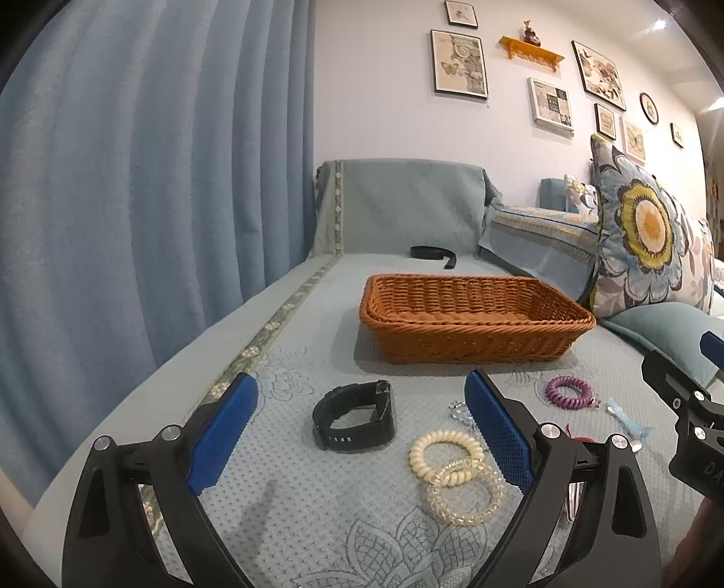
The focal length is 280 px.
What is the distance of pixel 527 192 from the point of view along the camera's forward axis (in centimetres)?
125.5

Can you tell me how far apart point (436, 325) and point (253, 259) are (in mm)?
642

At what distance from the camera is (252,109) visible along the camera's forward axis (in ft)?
2.01

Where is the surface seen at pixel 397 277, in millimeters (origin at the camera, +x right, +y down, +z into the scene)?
(55, -33, 426)

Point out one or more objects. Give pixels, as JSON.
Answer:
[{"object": "black watch", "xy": [355, 419]}]

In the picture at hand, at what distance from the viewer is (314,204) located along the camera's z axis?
1.25m

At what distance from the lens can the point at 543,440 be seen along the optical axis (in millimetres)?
61

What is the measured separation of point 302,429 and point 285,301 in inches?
13.74

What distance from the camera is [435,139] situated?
3.999 feet

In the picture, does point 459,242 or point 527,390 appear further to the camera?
point 459,242

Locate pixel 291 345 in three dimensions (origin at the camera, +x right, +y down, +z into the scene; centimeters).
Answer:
(-9.2, 6.1, 35.4)

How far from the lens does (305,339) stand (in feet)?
1.22

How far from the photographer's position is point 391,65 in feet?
3.59

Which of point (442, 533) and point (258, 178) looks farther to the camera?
point (258, 178)

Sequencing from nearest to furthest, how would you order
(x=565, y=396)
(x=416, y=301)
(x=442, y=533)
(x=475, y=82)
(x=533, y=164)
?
(x=442, y=533) < (x=565, y=396) < (x=416, y=301) < (x=475, y=82) < (x=533, y=164)

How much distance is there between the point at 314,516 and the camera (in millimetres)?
132

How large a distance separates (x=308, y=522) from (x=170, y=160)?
0.56m

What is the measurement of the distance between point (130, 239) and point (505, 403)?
0.50 meters
